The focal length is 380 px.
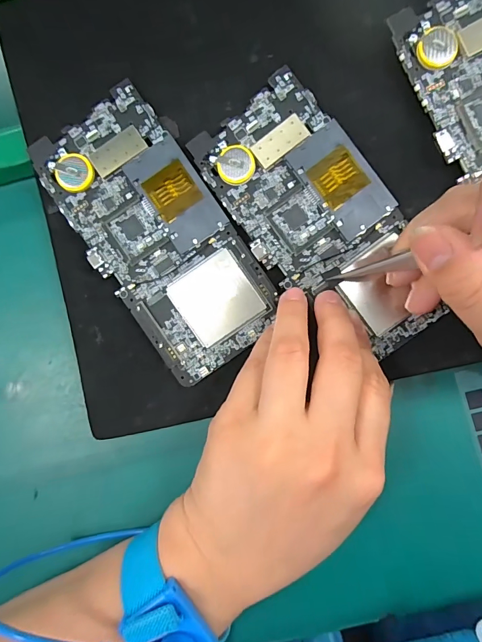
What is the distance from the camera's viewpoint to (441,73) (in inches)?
7.75

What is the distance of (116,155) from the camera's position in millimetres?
202

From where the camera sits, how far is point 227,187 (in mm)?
207

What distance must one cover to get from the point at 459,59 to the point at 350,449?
206 mm

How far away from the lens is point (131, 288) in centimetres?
20.6

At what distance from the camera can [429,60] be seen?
197 mm

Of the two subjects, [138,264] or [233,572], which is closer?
[233,572]

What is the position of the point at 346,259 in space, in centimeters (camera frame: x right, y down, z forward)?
(5.7, -3.3, 20.3)

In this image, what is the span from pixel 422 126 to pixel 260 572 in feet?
0.766

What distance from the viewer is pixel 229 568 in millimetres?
157

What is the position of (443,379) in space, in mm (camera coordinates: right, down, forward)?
(115, 34, 214)

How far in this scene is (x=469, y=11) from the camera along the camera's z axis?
0.194m

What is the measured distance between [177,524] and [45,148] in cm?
20.3

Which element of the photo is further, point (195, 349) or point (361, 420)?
point (195, 349)

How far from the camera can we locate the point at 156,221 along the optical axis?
205mm

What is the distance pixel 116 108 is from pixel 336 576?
0.285 m

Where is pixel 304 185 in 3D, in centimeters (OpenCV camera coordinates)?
(3.4, -7.3, 20.1)

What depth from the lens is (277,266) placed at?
0.206 metres

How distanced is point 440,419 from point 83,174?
0.789 feet

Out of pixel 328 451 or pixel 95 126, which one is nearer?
pixel 328 451
